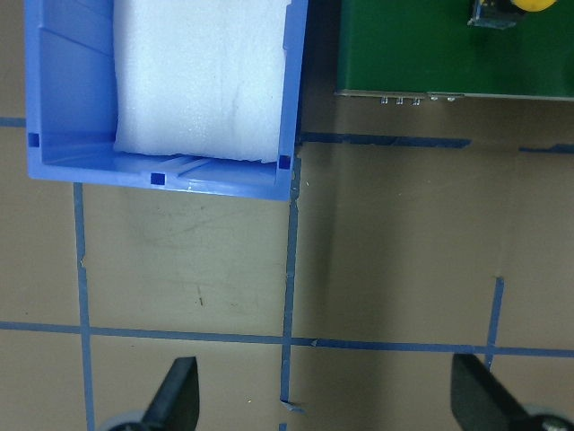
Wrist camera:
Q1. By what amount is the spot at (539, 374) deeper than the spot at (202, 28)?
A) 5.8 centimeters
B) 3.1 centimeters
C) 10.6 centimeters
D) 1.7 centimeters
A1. C) 10.6 centimeters

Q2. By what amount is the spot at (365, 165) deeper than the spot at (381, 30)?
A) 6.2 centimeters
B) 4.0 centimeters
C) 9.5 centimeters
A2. C) 9.5 centimeters

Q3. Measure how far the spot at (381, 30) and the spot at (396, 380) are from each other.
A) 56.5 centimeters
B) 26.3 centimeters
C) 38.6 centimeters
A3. C) 38.6 centimeters

